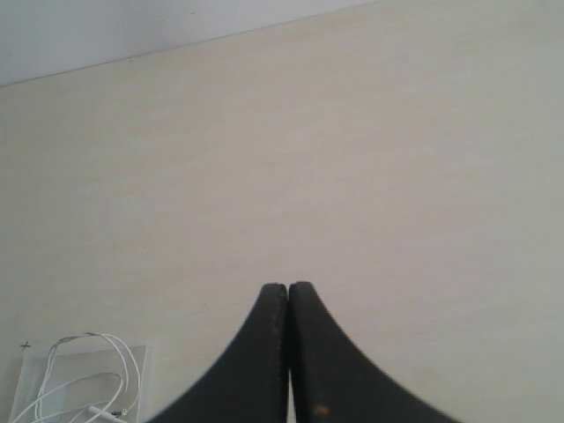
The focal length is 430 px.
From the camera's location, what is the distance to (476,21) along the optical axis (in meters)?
0.54

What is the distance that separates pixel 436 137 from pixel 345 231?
5.63 inches

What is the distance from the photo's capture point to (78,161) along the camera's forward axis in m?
0.53

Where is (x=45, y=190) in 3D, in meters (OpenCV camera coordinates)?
(-0.274, -0.004, 0.511)

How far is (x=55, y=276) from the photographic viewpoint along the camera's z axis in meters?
0.44

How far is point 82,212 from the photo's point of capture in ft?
1.58

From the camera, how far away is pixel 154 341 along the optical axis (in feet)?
1.25

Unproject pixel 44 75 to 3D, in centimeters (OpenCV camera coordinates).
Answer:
(-34.6, -17.4, 64.2)

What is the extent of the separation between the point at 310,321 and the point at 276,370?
1.9cm

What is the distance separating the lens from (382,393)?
0.222 ft

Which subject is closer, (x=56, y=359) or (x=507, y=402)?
(x=507, y=402)

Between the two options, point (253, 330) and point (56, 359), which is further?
point (56, 359)

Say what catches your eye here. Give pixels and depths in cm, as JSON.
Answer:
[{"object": "case", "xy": [143, 380], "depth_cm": 36.3}]

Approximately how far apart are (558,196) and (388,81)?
21.6 cm

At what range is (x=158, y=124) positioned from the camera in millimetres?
541

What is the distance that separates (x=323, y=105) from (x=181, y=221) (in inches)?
8.25

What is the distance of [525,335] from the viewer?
330 mm
